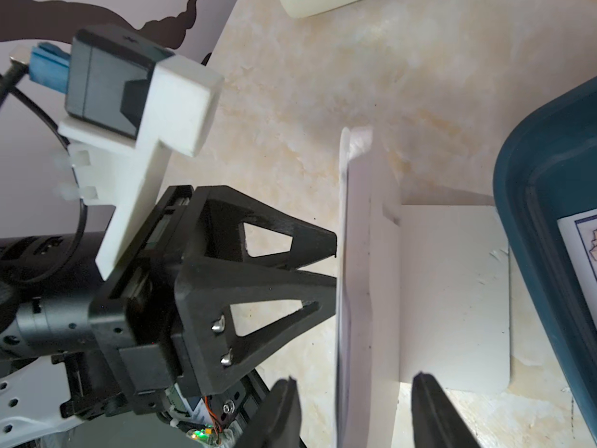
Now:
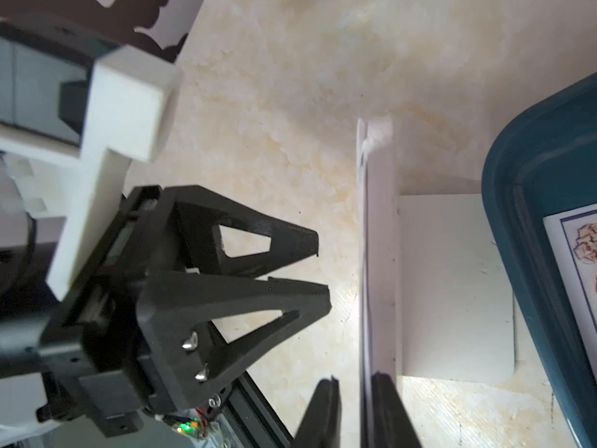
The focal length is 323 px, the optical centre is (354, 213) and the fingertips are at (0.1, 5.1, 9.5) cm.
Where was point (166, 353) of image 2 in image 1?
[197, 332]
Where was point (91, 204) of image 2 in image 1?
[140, 191]
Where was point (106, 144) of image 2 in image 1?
[158, 136]
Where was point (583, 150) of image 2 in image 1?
[596, 152]
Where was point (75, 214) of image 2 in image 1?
[125, 200]
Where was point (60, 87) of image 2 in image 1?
[125, 85]
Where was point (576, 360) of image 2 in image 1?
[596, 365]
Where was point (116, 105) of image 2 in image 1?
[169, 103]
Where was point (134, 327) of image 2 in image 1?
[170, 305]
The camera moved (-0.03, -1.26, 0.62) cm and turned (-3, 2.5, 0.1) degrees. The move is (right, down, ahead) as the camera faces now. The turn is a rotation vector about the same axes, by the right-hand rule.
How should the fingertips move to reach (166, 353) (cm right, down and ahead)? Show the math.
In image 1: (197, 332)
Lens distortion: small
With the camera's turn undone = (197, 332) rotated by (3, -2.5, -0.1) degrees = (182, 316)
Disparity in y = 316 - 353 = -37 px
Pixels from centre = 316 - 213 = 103 px
Depth = (focal length * move down - pixels from centre * move ahead) / disparity = (323 * (-1.26) - 103 * 0.62) / (-37) = (-406.98 - 63.86) / (-37) = -470.84 / (-37) = 12.7 cm
Right of the camera ≈ -7.4 cm
Down from the camera ≈ 5.1 cm
Offset = (right, down, depth) - fingertips = (-7.4, 5.1, 12.7) - (0.1, 5.1, 9.5) = (-7.5, 0.0, 3.2) cm
Between the fingers? no
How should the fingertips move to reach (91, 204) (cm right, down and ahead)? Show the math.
In image 1: (140, 191)
Lens distortion: small
With the camera's turn undone = (140, 191) rotated by (3, -2.5, -0.1) degrees = (118, 173)
Disparity in y = 173 - 204 = -31 px
Pixels from centre = 173 - 213 = -40 px
Depth = (focal length * move down - pixels from centre * move ahead) / disparity = (323 * (-1.26) - (-40) * 0.62) / (-31) = (-406.98 - (-24.8)) / (-31) = -382.18 / (-31) = 12.3 cm
Right of the camera = (x - centre x) * depth / focal length = (91 - 354) * 12.3 / 323 = -10.0 cm
Down from the camera = (y - centre y) * depth / focal length = (204 - 213) * 12.3 / 323 = -0.3 cm
Offset = (right, down, depth) - fingertips = (-10.0, -0.3, 12.3) - (0.1, 5.1, 9.5) = (-10.1, -5.4, 2.8) cm
Between the fingers? no
